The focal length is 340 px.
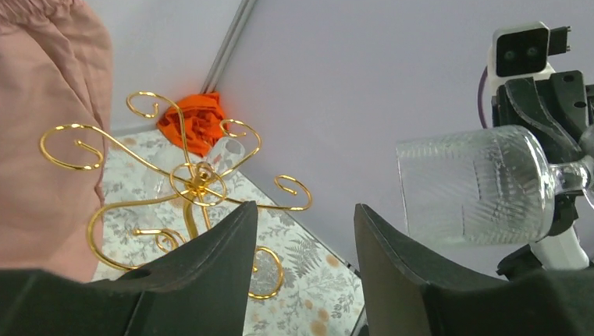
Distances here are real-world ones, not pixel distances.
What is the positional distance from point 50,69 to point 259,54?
0.656 m

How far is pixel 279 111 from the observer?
3.128 feet

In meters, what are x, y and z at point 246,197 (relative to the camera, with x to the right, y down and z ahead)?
(-0.133, 0.078, 0.892)

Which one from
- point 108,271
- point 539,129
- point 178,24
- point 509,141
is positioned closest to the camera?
point 509,141

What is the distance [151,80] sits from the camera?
82.8 cm

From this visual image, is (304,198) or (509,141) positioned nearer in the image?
(509,141)

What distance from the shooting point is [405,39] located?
0.760 meters

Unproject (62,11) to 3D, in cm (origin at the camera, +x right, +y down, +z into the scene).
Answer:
(-21.4, -14.3, 31.2)

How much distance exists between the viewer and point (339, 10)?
0.810m

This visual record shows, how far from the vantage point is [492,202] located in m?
0.161

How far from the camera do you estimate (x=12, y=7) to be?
0.937 feet

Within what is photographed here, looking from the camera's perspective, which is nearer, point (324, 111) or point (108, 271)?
point (108, 271)

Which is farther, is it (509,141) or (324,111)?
(324,111)

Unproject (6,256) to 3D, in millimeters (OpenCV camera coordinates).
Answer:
(-354, 108, 422)

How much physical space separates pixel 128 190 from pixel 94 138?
344 millimetres

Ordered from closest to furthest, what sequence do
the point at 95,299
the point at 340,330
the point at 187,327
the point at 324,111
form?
1. the point at 95,299
2. the point at 187,327
3. the point at 340,330
4. the point at 324,111

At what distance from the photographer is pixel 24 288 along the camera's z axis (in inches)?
1.33

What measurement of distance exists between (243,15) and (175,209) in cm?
54.5

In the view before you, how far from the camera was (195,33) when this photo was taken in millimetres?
839

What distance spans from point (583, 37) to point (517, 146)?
67.6 centimetres

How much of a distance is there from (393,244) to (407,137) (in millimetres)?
764

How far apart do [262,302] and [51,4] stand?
0.566 meters

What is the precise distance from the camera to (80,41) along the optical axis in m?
0.342
